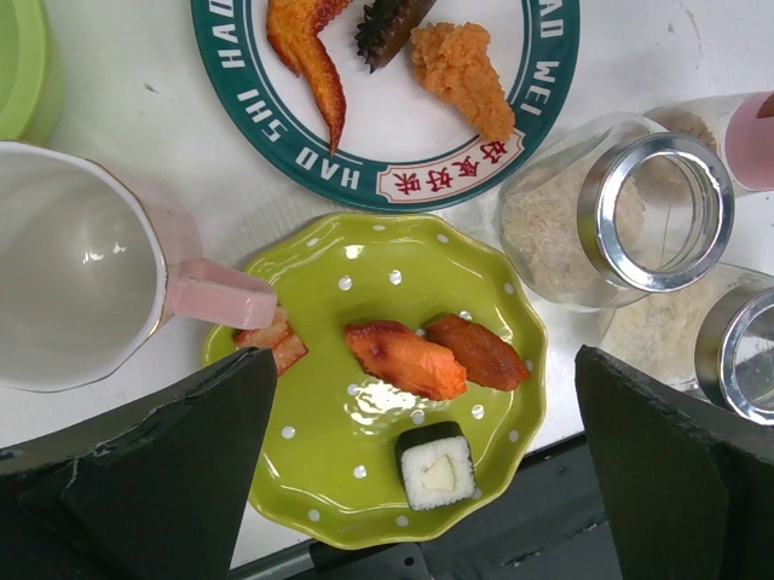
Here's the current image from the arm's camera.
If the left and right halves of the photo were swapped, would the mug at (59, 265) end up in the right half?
yes
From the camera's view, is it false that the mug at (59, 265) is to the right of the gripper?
yes
